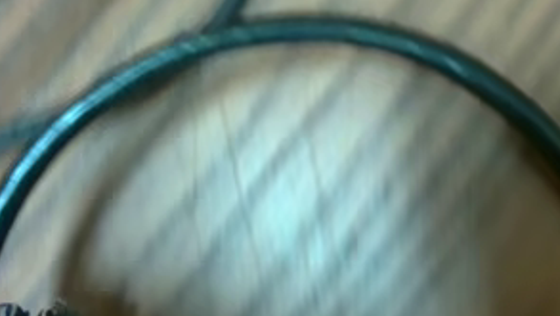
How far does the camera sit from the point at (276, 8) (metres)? ~0.113 m.
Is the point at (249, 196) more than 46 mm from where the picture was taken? Yes.
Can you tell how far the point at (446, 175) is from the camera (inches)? ~4.1 in.
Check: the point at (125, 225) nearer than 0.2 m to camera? Yes.
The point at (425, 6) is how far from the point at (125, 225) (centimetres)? ~6.6 cm.
